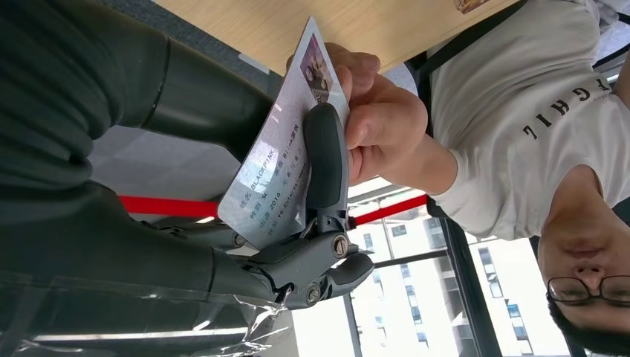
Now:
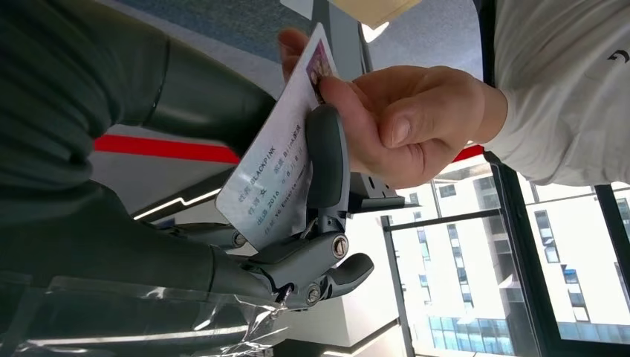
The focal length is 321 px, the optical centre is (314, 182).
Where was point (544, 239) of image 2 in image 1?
[488, 275]
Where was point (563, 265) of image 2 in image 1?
[506, 300]
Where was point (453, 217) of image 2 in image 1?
[405, 258]
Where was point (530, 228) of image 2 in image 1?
[474, 266]
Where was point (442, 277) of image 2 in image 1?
[397, 317]
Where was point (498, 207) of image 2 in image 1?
[445, 246]
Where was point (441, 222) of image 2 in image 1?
[394, 264]
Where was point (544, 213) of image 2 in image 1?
[486, 250]
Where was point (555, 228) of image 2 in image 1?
[496, 264]
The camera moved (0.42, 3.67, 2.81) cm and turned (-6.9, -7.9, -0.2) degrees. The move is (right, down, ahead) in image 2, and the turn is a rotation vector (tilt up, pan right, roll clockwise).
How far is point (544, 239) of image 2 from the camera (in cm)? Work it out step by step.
Same point in image 1: (488, 275)
Lens distortion: small
Corrected for the turn = (488, 275) rotated by (6.9, 7.9, 0.2) degrees = (544, 241)
Shift in y = 241 - 239 = 2 px, too small to triangulate
Estimated depth ≈ 300.2 cm
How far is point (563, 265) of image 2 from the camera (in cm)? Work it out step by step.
Same point in image 1: (506, 300)
Lens distortion: small
Corrected for the turn = (506, 300) rotated by (6.9, 7.9, 0.2) degrees = (562, 268)
Shift in y = 268 - 265 = 3 px, too small to triangulate
Estimated depth ≈ 287.5 cm
